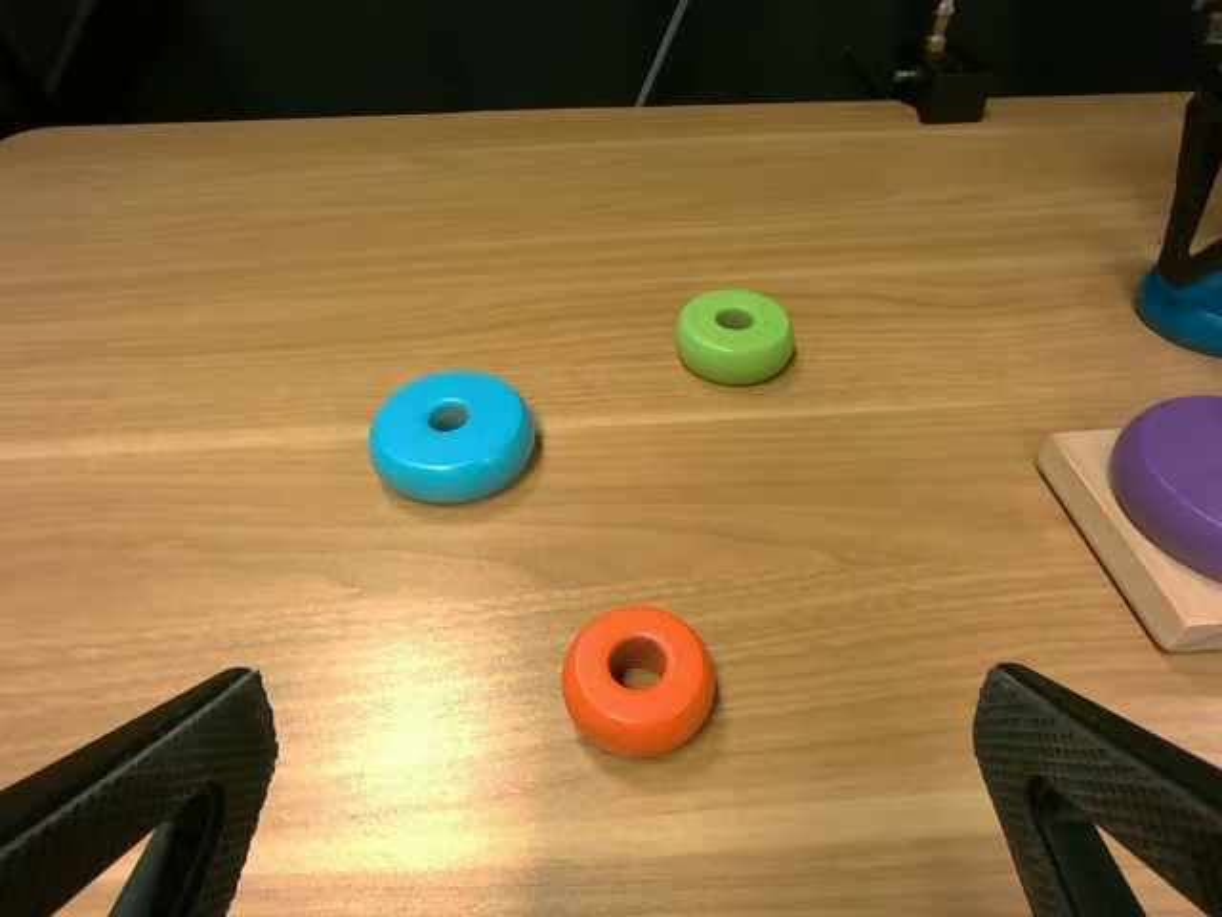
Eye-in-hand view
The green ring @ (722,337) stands 2 centimeters high.
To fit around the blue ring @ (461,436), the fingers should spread 6 centimeters.
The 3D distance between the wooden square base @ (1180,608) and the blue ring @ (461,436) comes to 24 centimeters.
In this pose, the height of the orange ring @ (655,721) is 2 centimeters.
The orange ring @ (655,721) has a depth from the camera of 20 centimeters.
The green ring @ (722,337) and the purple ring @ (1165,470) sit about 16 centimeters from each other.
